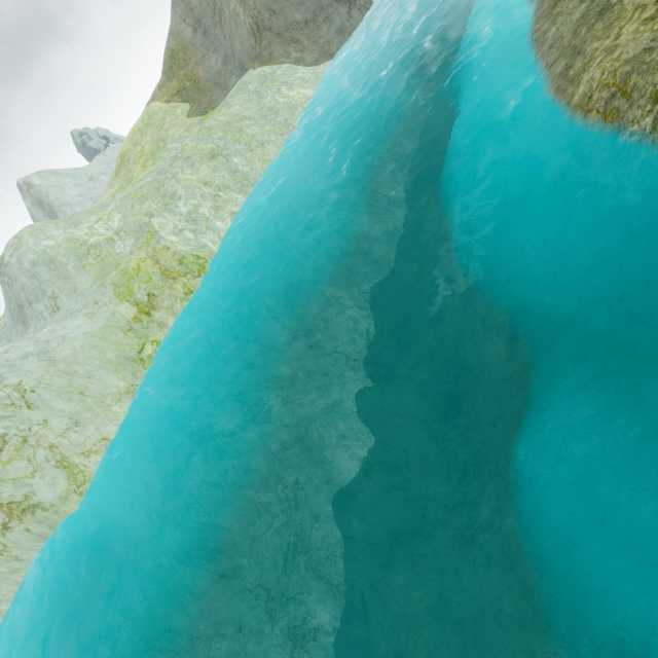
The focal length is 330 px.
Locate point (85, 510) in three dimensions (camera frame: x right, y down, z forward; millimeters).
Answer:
(-11155, 8325, 15094)

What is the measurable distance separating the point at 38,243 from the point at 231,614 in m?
24.3

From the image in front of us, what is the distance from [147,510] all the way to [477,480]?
14.2m

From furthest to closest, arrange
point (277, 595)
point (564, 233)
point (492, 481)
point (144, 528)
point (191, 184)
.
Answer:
1. point (191, 184)
2. point (144, 528)
3. point (277, 595)
4. point (492, 481)
5. point (564, 233)

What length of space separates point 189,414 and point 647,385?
53.8 feet

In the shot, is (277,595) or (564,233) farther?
(277,595)

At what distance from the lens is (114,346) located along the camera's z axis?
706 inches

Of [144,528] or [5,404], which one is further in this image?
[5,404]

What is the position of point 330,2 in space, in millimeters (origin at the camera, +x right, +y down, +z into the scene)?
(120, -25301, 25500)

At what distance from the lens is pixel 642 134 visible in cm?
684

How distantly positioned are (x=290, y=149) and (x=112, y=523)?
76.1 ft

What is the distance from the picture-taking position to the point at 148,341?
1838 cm

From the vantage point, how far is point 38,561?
1512 centimetres

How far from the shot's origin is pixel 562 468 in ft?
22.3

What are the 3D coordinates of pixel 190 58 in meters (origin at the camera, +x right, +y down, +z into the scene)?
(-13.50, -26.45, 32.12)

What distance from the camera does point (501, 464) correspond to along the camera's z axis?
10750 mm

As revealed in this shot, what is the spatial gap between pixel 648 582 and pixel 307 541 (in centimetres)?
1088

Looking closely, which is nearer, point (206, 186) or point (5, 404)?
point (5, 404)

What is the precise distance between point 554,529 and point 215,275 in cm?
1862

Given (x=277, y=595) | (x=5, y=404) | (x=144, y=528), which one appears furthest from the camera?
(x=5, y=404)

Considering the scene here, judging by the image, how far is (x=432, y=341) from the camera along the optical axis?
1681cm

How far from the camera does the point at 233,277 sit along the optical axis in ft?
64.4

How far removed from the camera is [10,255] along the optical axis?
2192 centimetres
